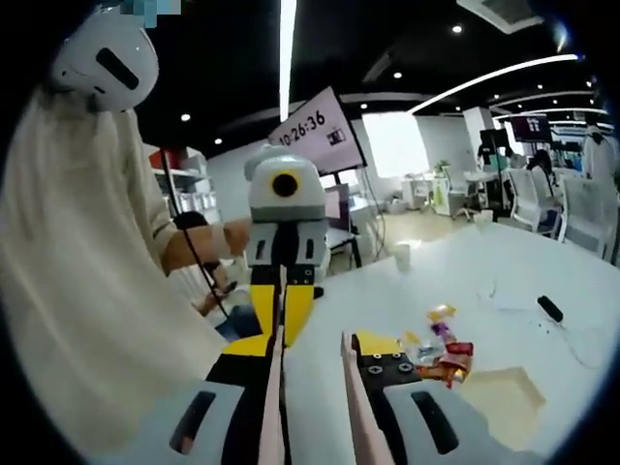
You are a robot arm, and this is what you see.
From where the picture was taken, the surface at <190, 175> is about 2376mm away.
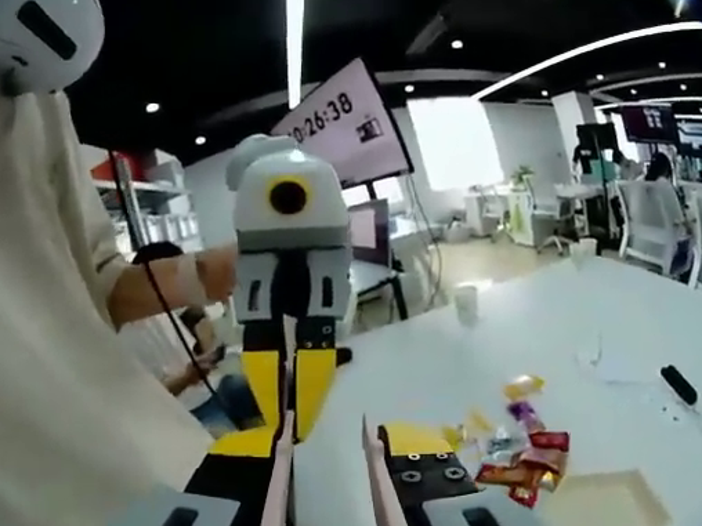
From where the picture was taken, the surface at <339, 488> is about 341mm away.
